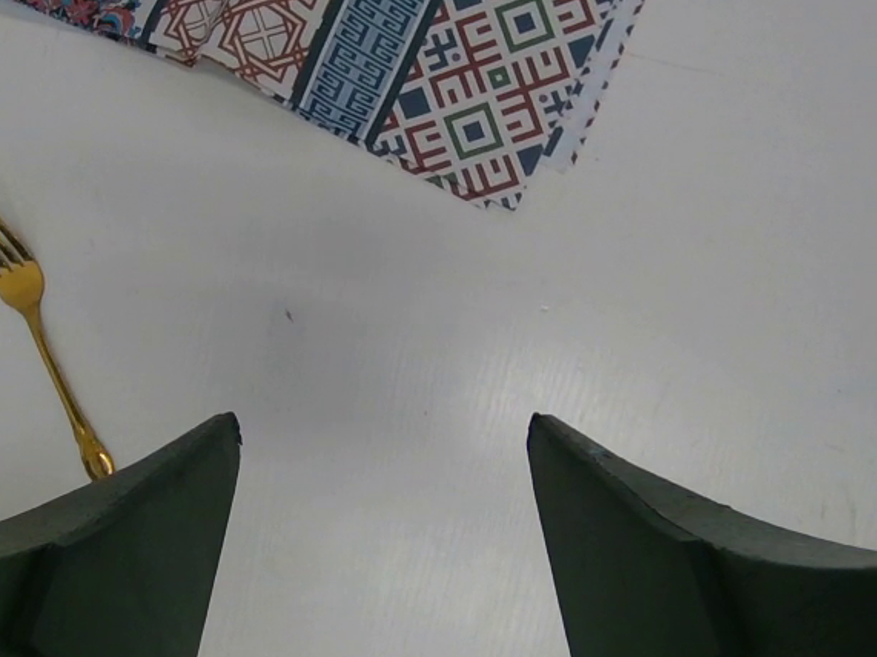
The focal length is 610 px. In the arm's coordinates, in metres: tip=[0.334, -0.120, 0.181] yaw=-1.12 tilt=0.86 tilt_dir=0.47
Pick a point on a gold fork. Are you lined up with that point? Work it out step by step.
Gold fork: pixel (8, 263)
Spot straight below the gripper: (394, 382)
Offset right in the image ~ -0.207 m
Offset up in the image ~ 0.064 m
Image right, in the arm's axes = (cos(yaw), sin(yaw)) = (cos(-1.12), sin(-1.12)) = (0.436, -0.900)
Image up, in the arm's axes = (-sin(yaw), cos(yaw)) = (0.900, 0.436)
Move = offset right * image right + offset up * image up = -0.207 * (0.436, -0.900) + 0.064 * (0.900, 0.436) = (-0.033, 0.214) m
New position = tip + move = (0.334, -0.120) + (-0.033, 0.214) = (0.301, 0.094) m
Length of the move = sqrt((-0.033)**2 + 0.214**2) = 0.217 m
Lined up (within 0.02 m)? 0.217 >= 0.02, so no
